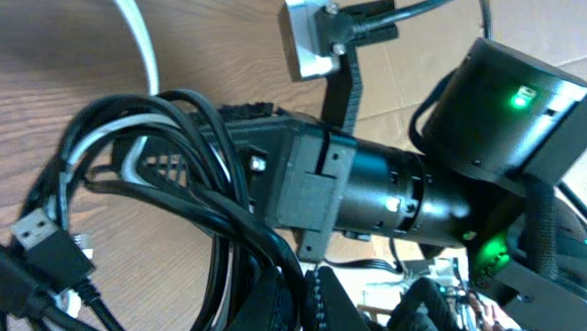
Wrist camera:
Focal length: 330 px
Find the depth of the point at (200,247). Roughly is fine.
It's about 0.40m away.
Taking depth into account, what's the distance between the point at (72,44) and the point at (308,106)? Roughly is fine.
approx 0.49m
depth of the point at (337,322)
Roughly is fine.
Depth: 0.06m.
